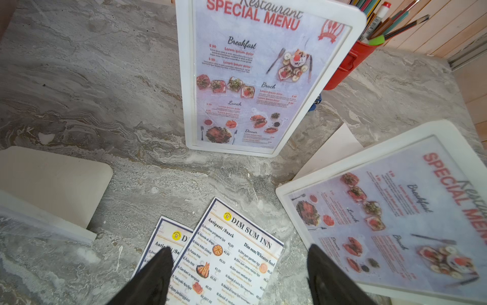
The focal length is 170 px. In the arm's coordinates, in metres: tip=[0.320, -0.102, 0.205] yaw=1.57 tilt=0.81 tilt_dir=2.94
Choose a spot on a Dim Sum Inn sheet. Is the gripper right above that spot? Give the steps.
Dim Sum Inn sheet: at (227, 259)
Going straight down, the gripper lands at: (215, 229)
Error right in the image ≈ 0.021 m
Error up in the image ≈ -0.041 m
Image right, in the arm's axes = (cos(yaw), sin(yaw)) = (cos(1.57), sin(1.57)) = (0.001, 1.000)
Image up, in the arm's axes = (-sin(yaw), cos(yaw)) = (-1.000, 0.001)
Move = error right × image right + error up × image up = 0.021 × (0.001, 1.000) + (-0.041) × (-1.000, 0.001) = (0.041, 0.021) m
Target = tip + move = (0.320, -0.102) + (0.041, 0.021) = (0.361, -0.081) m
Distance to move = √(0.041² + 0.021²) = 0.046 m
Lined up (within 0.02 m)? 0.046 ≥ 0.02, so no
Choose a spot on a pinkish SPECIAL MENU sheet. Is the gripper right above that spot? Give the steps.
Pinkish SPECIAL MENU sheet: at (266, 48)
Going straight down, the gripper lands at: (215, 229)
Error right in the image ≈ 0.030 m
Error up in the image ≈ 0.163 m
Image right, in the arm's axes = (cos(yaw), sin(yaw)) = (cos(1.57), sin(1.57)) = (0.001, 1.000)
Image up, in the arm's axes = (-sin(yaw), cos(yaw)) = (-1.000, 0.001)
Move = error right × image right + error up × image up = 0.030 × (0.001, 1.000) + 0.163 × (-1.000, 0.001) = (-0.163, 0.030) m
Target = tip + move = (0.320, -0.102) + (-0.163, 0.030) = (0.157, -0.072) m
Distance to move = √((-0.163)² + 0.030²) = 0.166 m
Lined up (within 0.02 m)? 0.166 ≥ 0.02, so no
